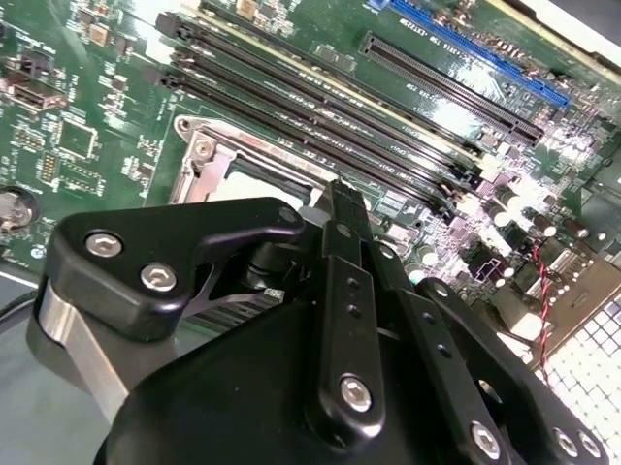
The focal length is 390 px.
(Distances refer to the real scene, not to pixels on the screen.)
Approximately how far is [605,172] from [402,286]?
0.145m

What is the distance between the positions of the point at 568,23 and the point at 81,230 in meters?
0.124

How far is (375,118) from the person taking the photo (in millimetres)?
174

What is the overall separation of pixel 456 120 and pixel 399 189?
4.0 centimetres

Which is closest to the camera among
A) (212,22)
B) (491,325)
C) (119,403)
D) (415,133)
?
(119,403)

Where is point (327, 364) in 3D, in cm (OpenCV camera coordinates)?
(0.3, 2.3, 6.7)

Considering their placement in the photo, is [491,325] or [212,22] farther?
[491,325]

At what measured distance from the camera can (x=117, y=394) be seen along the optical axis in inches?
2.52

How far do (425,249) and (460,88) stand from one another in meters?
0.082

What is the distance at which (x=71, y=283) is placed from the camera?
0.069 metres

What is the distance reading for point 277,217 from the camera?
0.364ft

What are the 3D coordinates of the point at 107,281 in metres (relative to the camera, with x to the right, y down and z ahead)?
(-0.036, 0.009, 0.067)

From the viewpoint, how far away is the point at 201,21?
155 millimetres

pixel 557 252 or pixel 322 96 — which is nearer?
pixel 322 96

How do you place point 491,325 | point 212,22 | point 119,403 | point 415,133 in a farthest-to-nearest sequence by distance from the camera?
point 491,325 → point 415,133 → point 212,22 → point 119,403

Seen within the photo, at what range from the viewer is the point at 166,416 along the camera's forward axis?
0.054 m

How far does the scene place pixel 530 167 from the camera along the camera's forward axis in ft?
0.613

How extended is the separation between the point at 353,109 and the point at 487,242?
103mm

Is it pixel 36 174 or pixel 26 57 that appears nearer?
pixel 26 57

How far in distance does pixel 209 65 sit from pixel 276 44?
3.0 centimetres

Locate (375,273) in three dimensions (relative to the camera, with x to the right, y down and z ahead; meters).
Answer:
(0.020, 0.013, 0.114)

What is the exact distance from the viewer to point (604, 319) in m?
0.177

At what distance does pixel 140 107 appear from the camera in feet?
0.574
